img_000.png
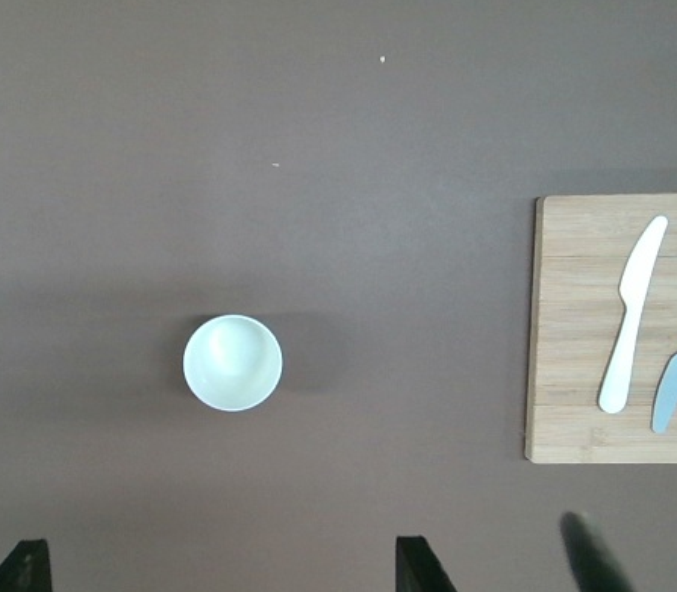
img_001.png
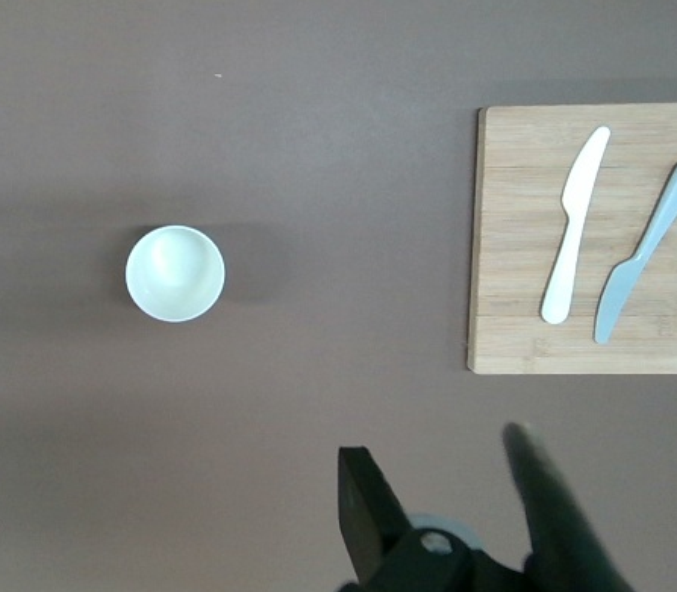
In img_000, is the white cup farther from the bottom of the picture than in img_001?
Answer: no
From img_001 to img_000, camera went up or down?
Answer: up
